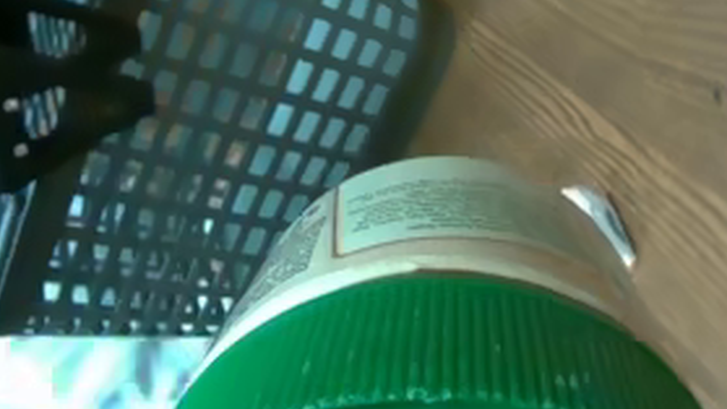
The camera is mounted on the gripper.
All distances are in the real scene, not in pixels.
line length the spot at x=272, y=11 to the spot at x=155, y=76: 0.09 m
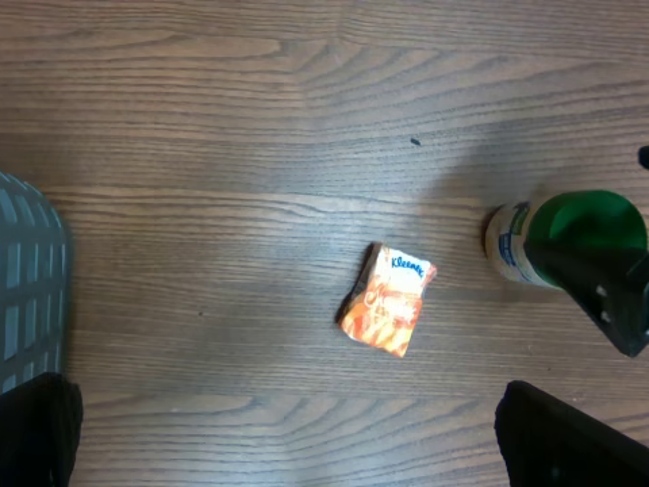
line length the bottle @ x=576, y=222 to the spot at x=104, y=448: 0.38 m
